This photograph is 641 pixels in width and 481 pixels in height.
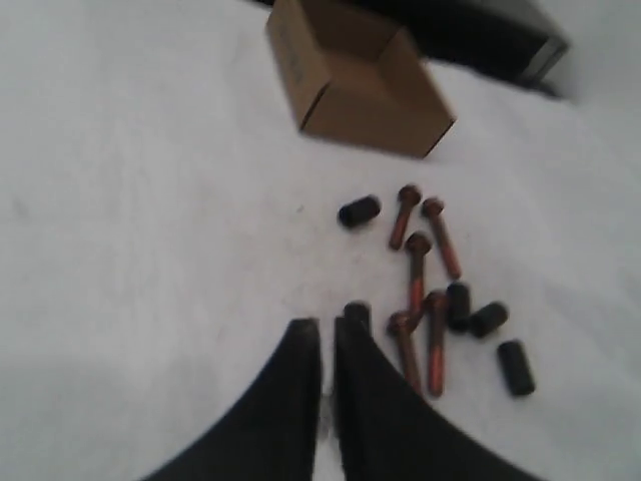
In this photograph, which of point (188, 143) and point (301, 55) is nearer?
point (188, 143)

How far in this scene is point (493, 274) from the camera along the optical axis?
1.282 ft

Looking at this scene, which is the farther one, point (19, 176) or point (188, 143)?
point (188, 143)

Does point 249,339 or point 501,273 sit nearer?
point 249,339

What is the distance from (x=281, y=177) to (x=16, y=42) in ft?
0.62

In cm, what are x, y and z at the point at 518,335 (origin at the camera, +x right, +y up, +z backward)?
(14.2, -8.3, -35.8)

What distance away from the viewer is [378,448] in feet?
0.22

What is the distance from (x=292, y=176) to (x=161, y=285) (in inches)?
5.30

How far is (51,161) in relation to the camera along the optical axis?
0.27m

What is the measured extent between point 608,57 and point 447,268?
62.3 centimetres

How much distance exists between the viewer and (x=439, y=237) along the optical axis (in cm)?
38.3

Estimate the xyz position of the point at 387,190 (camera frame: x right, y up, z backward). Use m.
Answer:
(0.053, 0.023, -0.399)

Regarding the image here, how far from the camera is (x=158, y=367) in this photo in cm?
22.8

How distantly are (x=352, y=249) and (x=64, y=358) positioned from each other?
0.18m

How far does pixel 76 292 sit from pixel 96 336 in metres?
0.02

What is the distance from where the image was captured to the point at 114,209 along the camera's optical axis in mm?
270

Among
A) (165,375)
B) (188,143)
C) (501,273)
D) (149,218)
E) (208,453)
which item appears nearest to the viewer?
(208,453)

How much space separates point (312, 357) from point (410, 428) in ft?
0.09

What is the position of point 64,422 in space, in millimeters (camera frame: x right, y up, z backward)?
(-102, -81, -199)

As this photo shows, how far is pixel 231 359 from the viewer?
0.810 feet

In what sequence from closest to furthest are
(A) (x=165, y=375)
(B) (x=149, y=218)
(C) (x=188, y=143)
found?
(A) (x=165, y=375) < (B) (x=149, y=218) < (C) (x=188, y=143)

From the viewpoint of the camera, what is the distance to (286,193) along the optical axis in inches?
13.43

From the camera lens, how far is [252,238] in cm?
30.1
